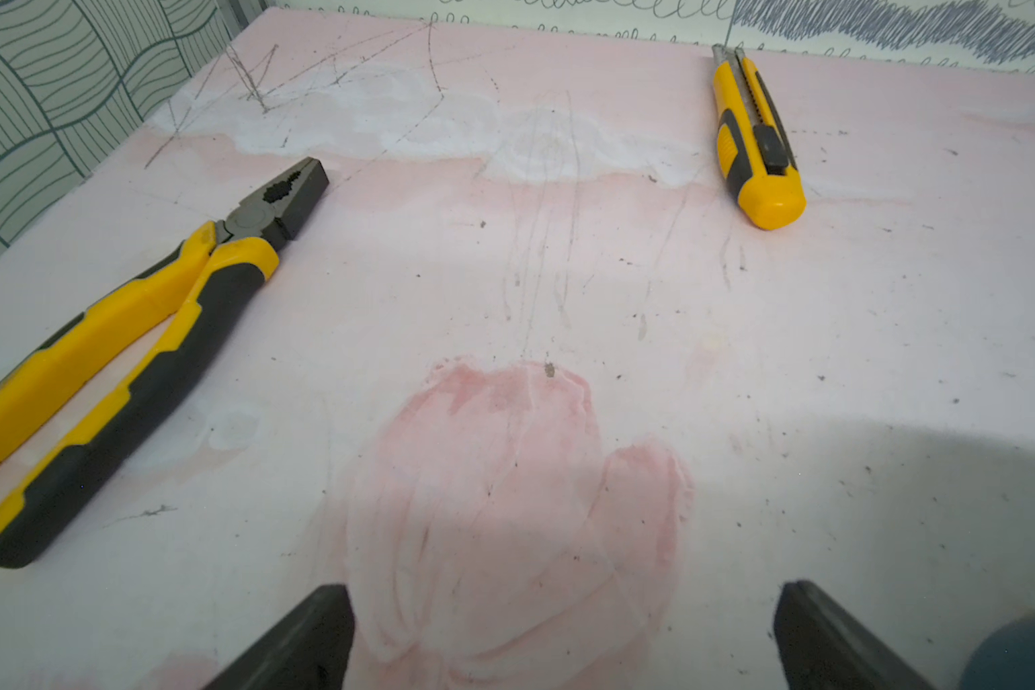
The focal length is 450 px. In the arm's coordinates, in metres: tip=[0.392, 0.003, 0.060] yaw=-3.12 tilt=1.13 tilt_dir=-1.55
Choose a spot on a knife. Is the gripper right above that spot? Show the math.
Knife: at (758, 134)
Going straight down, the gripper lands at: (564, 643)
Offset right in the image: about 0.101 m
Offset up in the image: about 0.211 m
Image right, in the arm's axes = (cos(yaw), sin(yaw)) = (cos(-3.12), sin(-3.12)) = (-1.000, -0.022)
Image up, in the arm's axes = (-sin(yaw), cos(yaw)) = (0.022, -1.000)
Move = offset right * image right + offset up * image up = 0.101 * (-1.000, -0.022) + 0.211 * (0.022, -1.000) = (-0.096, -0.213) m
Target = tip + move = (0.392, 0.003) + (-0.096, -0.213) = (0.296, -0.210) m
Length of the move = sqrt((-0.096)^2 + (-0.213)^2) = 0.234 m
Lined up (within 0.02 m)? 0.234 >= 0.02, so no
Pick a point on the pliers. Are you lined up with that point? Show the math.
Pliers: at (179, 367)
Going straight down, the gripper lands at: (564, 643)
Offset right in the image: about -0.138 m
Offset up in the image: about 0.078 m
Image right, in the arm's axes = (cos(yaw), sin(yaw)) = (cos(-3.12), sin(-3.12)) = (-1.000, -0.022)
Image up, in the arm's axes = (-sin(yaw), cos(yaw)) = (0.022, -1.000)
Move = offset right * image right + offset up * image up = -0.138 * (-1.000, -0.022) + 0.078 * (0.022, -1.000) = (0.140, -0.075) m
Target = tip + move = (0.392, 0.003) + (0.140, -0.075) = (0.532, -0.072) m
Length of the move = sqrt(0.140^2 + (-0.075)^2) = 0.159 m
Lined up (within 0.02 m)? 0.159 >= 0.02, so no
